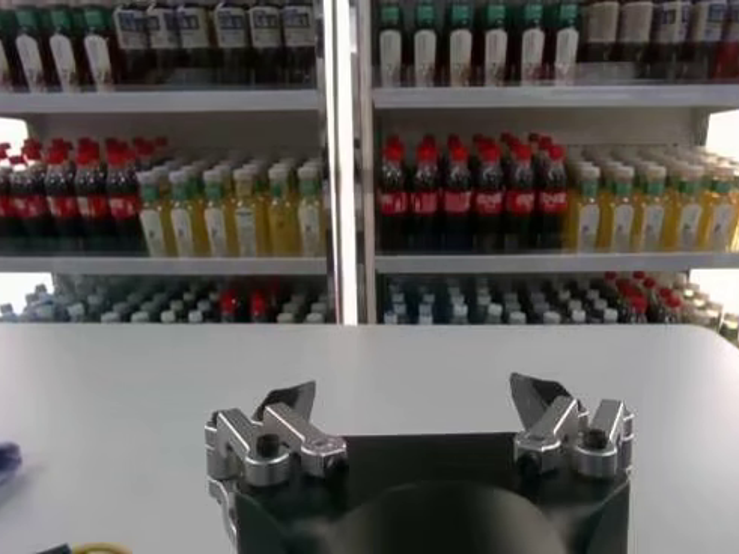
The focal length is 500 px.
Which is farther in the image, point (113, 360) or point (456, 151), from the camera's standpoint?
point (456, 151)

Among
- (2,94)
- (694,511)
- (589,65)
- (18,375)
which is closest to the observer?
(694,511)

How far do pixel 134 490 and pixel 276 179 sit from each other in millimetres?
841

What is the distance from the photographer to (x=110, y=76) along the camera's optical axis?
1.10m

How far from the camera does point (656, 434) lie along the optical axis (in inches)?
15.20

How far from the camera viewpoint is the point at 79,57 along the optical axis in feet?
3.64

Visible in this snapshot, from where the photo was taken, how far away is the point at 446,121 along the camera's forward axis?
1.35m

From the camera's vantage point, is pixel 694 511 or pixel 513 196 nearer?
pixel 694 511

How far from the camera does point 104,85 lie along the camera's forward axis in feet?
3.65

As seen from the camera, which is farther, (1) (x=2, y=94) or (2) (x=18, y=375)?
(1) (x=2, y=94)

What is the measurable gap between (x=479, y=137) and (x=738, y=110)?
65.8cm

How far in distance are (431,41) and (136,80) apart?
25.31 inches

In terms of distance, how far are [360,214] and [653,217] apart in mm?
639

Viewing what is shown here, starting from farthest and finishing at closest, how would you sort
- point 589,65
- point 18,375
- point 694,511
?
1. point 589,65
2. point 18,375
3. point 694,511

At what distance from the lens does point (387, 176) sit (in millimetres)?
1082

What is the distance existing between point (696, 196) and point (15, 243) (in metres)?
1.54

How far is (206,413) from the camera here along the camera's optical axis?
44.5 cm

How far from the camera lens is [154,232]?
3.812ft

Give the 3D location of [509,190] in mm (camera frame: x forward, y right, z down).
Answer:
(1071, 306, -188)

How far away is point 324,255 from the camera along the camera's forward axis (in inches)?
44.61

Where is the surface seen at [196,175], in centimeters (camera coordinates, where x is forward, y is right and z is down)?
(117.3, -39.4, -23.2)

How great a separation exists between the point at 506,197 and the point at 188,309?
32.43 inches

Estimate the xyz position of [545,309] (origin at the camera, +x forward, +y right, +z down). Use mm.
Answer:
(1178, 426, 78)
